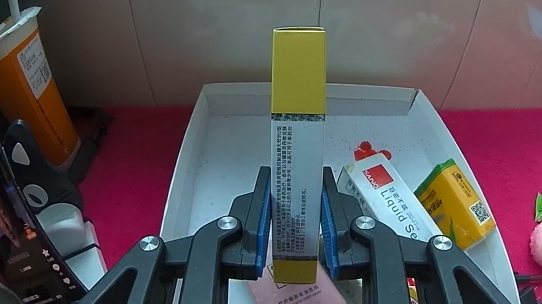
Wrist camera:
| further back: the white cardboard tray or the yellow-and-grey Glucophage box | The white cardboard tray. |
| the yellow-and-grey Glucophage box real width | 2.0 cm. |
